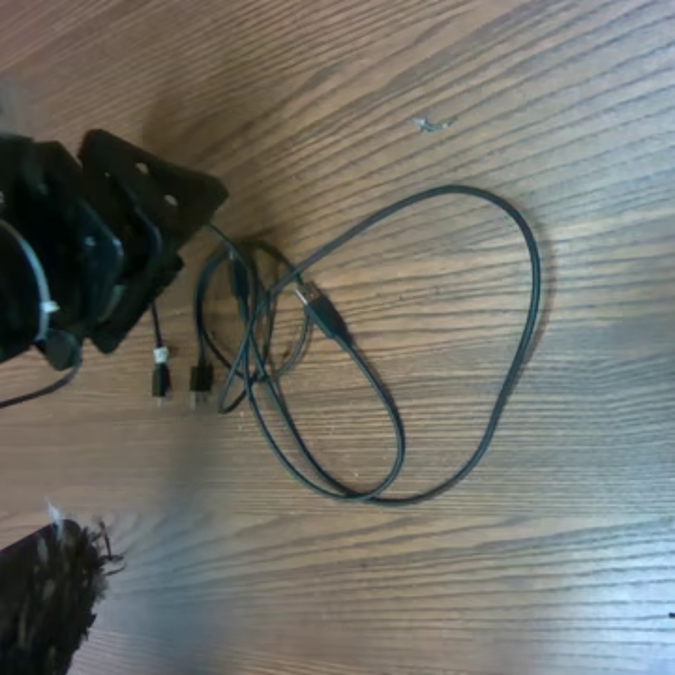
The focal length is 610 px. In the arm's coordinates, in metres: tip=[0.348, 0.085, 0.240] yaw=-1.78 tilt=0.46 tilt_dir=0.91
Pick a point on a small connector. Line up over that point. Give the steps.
Small connector: pixel (201, 372)
Going straight down, the gripper lands at: (605, 300)
Offset right in the image: about -0.278 m
Offset up in the image: about -0.074 m
Image right, in the arm's axes = (cos(yaw), sin(yaw)) = (cos(-1.78), sin(-1.78)) = (-0.208, -0.978)
Image up, in the arm's axes = (-sin(yaw), cos(yaw)) = (0.978, -0.208)
Move = offset right * image right + offset up * image up = -0.278 * (-0.208, -0.978) + (-0.074) * (0.978, -0.208) = (-0.015, 0.287) m
New position = tip + move = (0.348, 0.085) + (-0.015, 0.287) = (0.333, 0.372) m
Distance to move = sqrt((-0.015)^2 + 0.287^2) = 0.287 m
Lined up before moving (within 0.02 m)? 0.287 >= 0.02, so no
